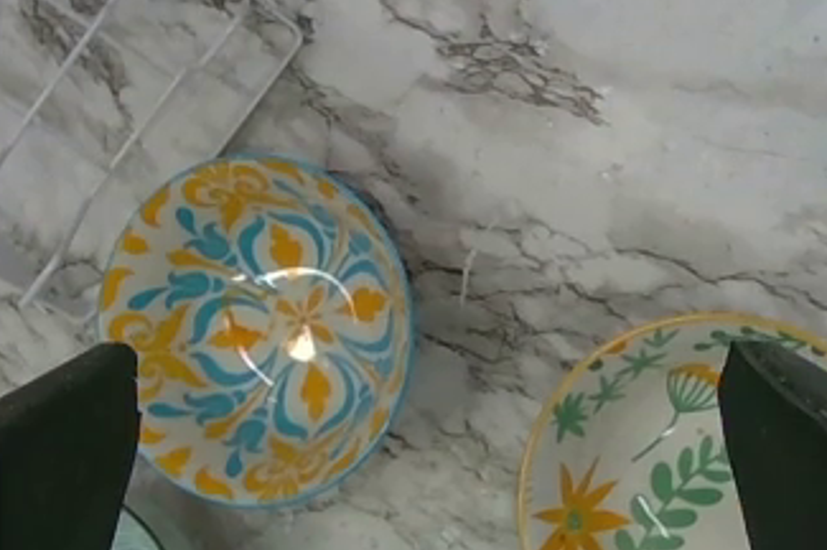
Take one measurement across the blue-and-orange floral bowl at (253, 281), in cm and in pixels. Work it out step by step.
Physical size ~ 12.0 cm
Opposite edges: (204, 163), (318, 493)
Apparent size = sqrt((318 - 204)**2 + (493 - 163)**2) = 349 px
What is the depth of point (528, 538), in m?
0.309
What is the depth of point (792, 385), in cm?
12.1
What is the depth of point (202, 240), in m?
0.377
